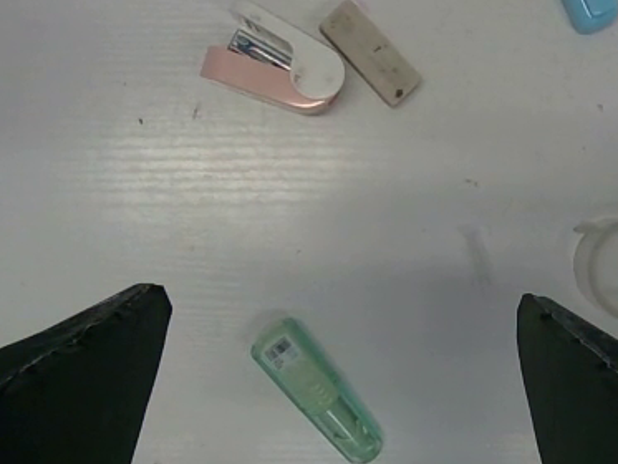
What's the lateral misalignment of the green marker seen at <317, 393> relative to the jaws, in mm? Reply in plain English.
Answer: Measured left/right from the fingertips, the green marker seen at <317, 393> sits 18 mm left.
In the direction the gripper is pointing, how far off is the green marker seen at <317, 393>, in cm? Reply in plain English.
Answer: The fingertips would draw level with the green marker seen at <317, 393> after a forward move of 6.1 cm.
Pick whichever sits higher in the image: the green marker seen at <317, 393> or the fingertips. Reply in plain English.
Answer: In the image, the fingertips appear higher than the green marker seen at <317, 393>.
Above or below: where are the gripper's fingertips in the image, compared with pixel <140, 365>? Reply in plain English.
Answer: In the image, the gripper's fingertips are above pixel <140, 365>.
